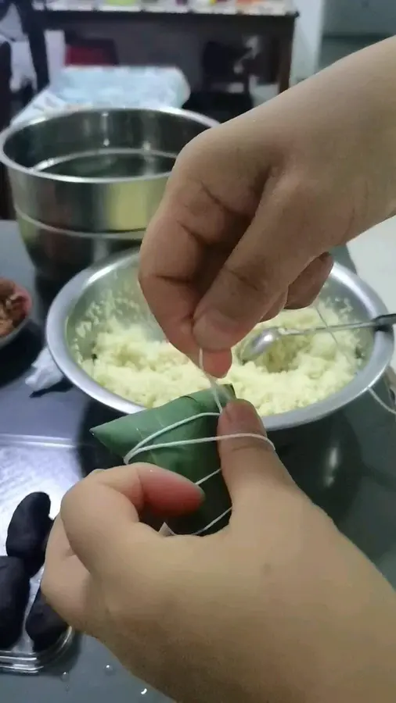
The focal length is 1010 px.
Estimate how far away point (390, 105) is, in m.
0.39
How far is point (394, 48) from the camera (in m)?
0.40
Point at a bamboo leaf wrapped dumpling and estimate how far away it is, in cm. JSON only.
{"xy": [180, 454], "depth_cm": 42.3}
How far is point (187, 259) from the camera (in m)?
0.44
